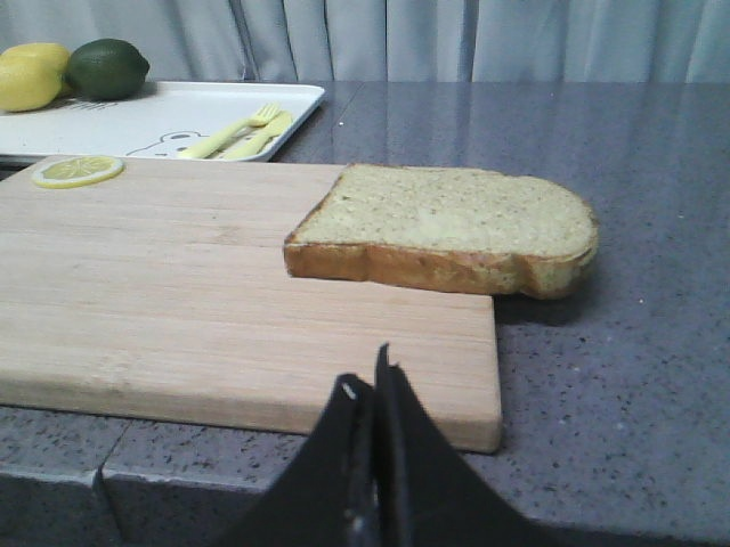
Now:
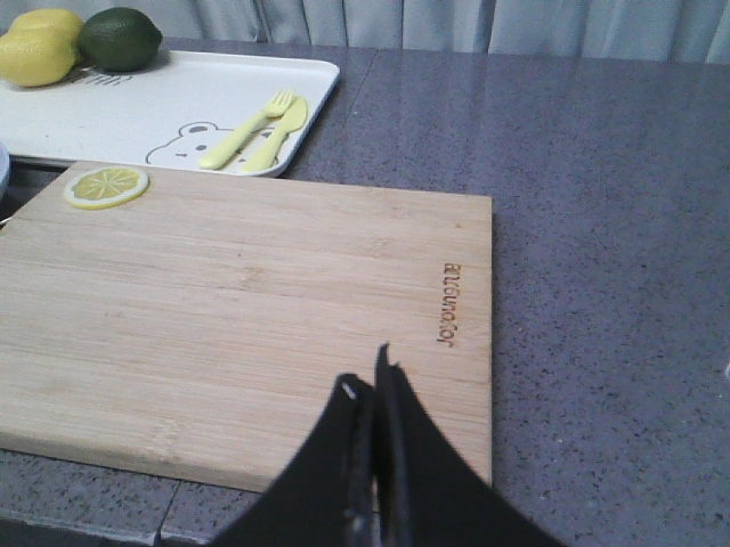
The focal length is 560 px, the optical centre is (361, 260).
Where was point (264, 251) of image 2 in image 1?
[241, 213]
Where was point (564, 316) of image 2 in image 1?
hidden
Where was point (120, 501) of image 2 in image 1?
[57, 441]
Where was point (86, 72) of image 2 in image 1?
[72, 101]
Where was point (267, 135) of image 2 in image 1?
[250, 138]
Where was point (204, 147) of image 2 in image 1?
[185, 148]
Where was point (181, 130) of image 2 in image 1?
[163, 137]
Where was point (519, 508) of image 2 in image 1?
[535, 432]
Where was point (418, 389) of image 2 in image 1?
[410, 316]
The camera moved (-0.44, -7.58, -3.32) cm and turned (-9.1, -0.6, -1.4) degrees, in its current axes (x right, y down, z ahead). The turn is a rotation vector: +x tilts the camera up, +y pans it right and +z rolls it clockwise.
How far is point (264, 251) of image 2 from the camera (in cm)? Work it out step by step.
Same point in image 1: (241, 213)
Lens distortion: small
Without the rotation = (241, 213) rotated by (9.1, 0.6, 1.4) degrees = (246, 119)
Disparity in y = 119 - 251 = -132 px
Pixels from centre = 119 - 260 = -141 px
Depth = (focal length * move down - pixels from centre * move ahead) / disparity = (560 * (-7.58) - (-141) * (-3.32)) / (-132) = (-4244.8 - 468.12) / (-132) = -4712.92 / (-132) = 35.7 cm
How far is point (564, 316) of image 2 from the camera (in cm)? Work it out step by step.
Same point in image 1: hidden, so can't triangulate
Depth ~ 33.4 cm
